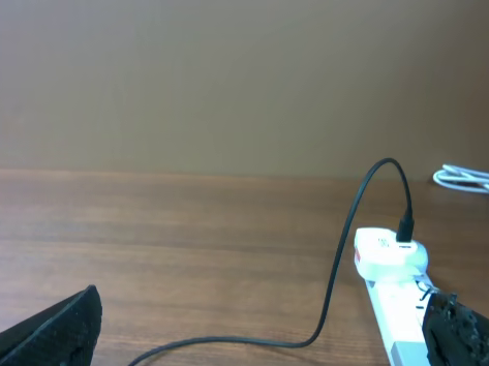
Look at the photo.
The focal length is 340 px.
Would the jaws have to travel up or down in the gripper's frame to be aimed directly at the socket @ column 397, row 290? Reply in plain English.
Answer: In the gripper frame, pointing straight at the socket @ column 397, row 290 requires the gripper to move down.
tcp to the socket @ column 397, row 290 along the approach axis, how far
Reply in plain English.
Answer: Along the tool axis, the socket @ column 397, row 290 sits beyond the tool tip by 18.9 cm.
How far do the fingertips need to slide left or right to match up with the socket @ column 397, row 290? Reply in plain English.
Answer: The side offset from the fingertips to the socket @ column 397, row 290 works out to 13.2 cm to the right.
